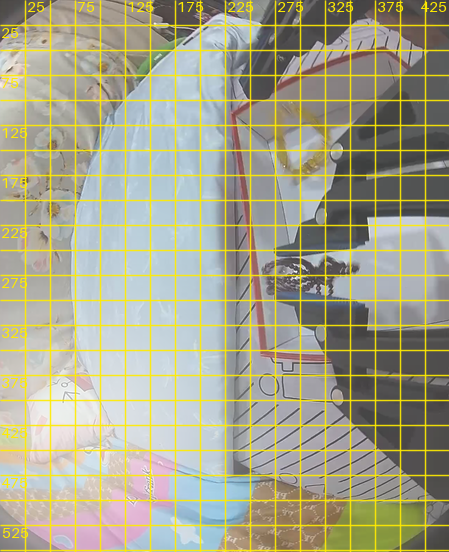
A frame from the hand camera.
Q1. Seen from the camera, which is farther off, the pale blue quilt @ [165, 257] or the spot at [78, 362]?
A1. The spot at [78, 362].

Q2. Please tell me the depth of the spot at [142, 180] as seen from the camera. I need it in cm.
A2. Approx. 36.7 cm.

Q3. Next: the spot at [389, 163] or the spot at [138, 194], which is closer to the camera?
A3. The spot at [389, 163].

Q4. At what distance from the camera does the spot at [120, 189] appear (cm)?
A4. Approx. 45.7 cm.

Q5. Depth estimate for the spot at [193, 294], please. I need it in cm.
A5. Approx. 23.8 cm.

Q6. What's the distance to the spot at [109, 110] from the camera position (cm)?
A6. Approx. 72.6 cm.

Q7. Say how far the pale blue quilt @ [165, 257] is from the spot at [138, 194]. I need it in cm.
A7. Approx. 18.1 cm.

